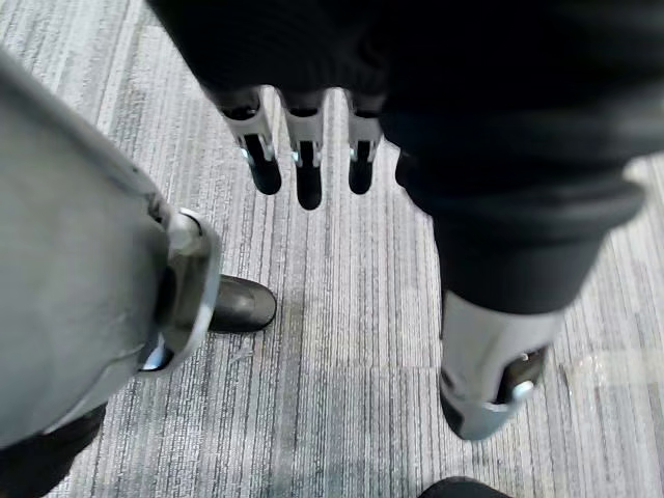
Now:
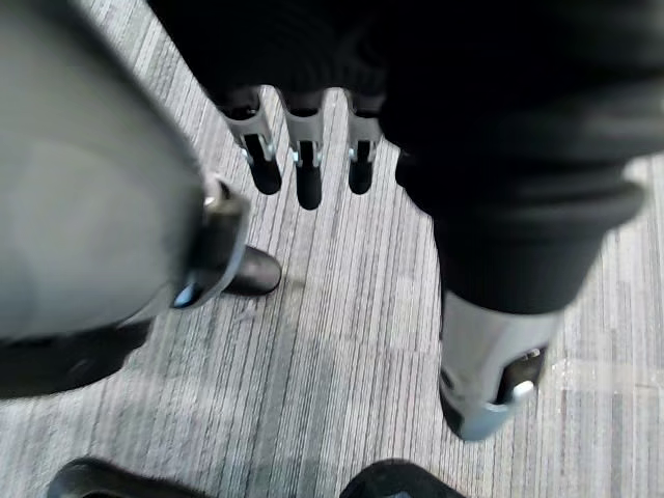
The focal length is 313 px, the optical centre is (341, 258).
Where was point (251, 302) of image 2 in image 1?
[248, 338]
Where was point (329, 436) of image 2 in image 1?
[349, 476]
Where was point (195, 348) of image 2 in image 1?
[192, 397]
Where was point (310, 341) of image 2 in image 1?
[316, 372]
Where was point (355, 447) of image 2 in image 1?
[380, 485]
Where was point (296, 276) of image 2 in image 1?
[293, 303]
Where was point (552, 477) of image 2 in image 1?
[598, 486]
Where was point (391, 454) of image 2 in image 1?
[421, 487]
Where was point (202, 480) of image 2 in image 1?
out of view
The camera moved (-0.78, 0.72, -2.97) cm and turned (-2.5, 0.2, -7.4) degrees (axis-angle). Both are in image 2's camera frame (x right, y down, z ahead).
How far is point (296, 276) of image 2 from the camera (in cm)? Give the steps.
Match in image 1: (293, 303)
Lens distortion: small
Corrected for the turn = (293, 303) rotated by (2.5, -0.2, 7.4) degrees = (288, 283)
Parallax in x = 288 - 296 = -8 px, too small to triangulate
Depth ≈ 45.1 cm
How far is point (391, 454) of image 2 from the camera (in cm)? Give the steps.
Match in image 1: (421, 487)
Lens distortion: small
Corrected for the turn = (421, 487) rotated by (2.5, -0.2, 7.4) degrees = (389, 474)
Parallax in y = 474 - 454 = 20 px
Pixels from centre = 474 - 258 = 216 px
Depth = (focal length · move down - pixels from centre · move ahead) / parallax = (313 · 0.72 - 216 · (-2.97)) / 20 = (225.36 - (-641.52)) / 20 = 866.88 / 20 = 43.3 cm
